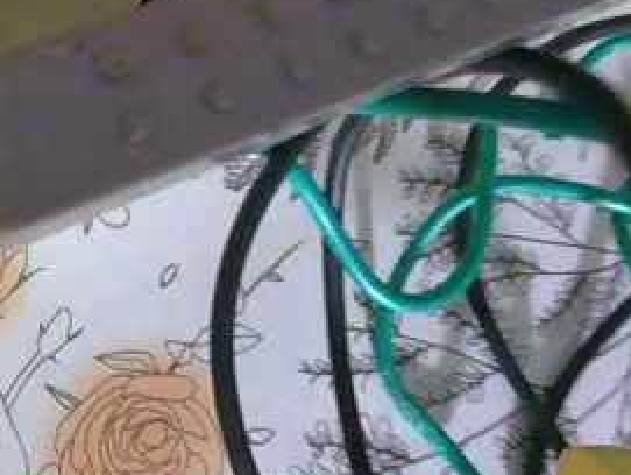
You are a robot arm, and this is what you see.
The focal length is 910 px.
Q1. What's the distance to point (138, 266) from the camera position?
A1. Roughly 5.7 in from the viewpoint.

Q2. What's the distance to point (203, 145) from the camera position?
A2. Roughly 2.3 in from the viewpoint.

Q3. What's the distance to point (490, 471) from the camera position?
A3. Roughly 6.7 in from the viewpoint.

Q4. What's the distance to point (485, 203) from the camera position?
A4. Roughly 6.1 in from the viewpoint.

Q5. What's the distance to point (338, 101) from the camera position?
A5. Roughly 2.6 in from the viewpoint.

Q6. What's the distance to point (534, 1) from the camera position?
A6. Roughly 2.9 in from the viewpoint.

